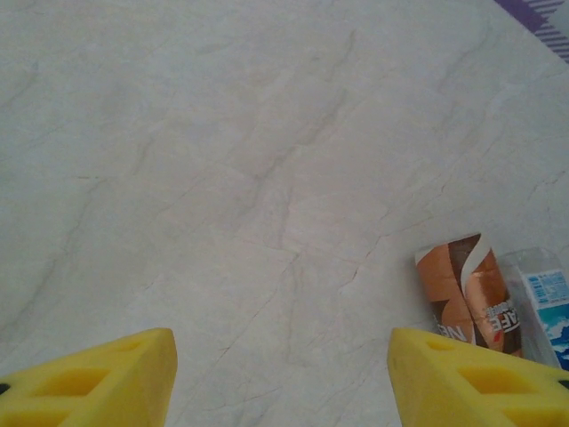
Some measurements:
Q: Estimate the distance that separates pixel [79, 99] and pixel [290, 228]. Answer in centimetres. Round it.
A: 24 cm
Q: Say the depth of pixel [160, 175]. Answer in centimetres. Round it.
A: 32 cm
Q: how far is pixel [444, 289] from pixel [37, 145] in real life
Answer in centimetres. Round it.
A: 37 cm
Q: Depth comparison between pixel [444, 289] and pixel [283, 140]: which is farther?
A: pixel [283, 140]
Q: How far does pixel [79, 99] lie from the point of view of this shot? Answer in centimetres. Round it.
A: 33 cm
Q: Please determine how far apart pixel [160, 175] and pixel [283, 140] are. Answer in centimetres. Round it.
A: 12 cm
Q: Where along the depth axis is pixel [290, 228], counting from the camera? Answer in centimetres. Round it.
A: 32 cm
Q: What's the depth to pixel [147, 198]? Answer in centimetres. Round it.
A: 31 cm
